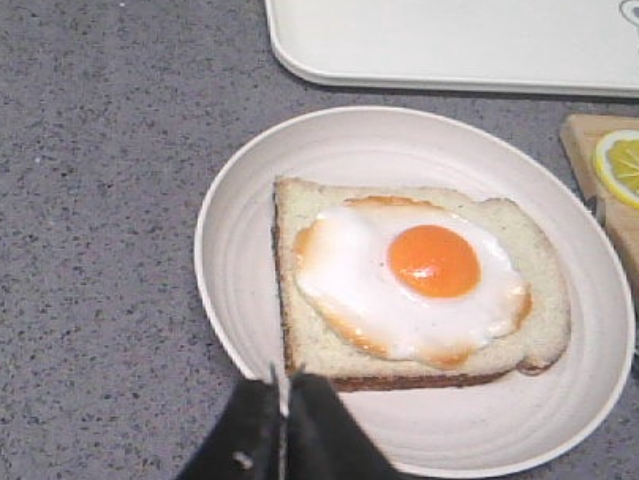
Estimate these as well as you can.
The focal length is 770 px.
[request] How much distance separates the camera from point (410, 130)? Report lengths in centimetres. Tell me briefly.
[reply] Seen from the camera, point (410, 130) lies at a depth of 40.6 cm.
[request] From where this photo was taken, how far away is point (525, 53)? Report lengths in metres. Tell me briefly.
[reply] The range from the camera to point (525, 53) is 0.501 m.
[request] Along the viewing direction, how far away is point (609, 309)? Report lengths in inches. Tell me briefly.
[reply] Point (609, 309) sits 14.2 in from the camera.
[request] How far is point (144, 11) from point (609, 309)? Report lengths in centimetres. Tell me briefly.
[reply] The segment joining point (144, 11) and point (609, 309) has a length of 30.4 cm.
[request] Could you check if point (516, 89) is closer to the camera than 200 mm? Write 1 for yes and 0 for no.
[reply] 0
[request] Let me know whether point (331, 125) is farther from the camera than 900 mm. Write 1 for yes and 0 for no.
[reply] 0
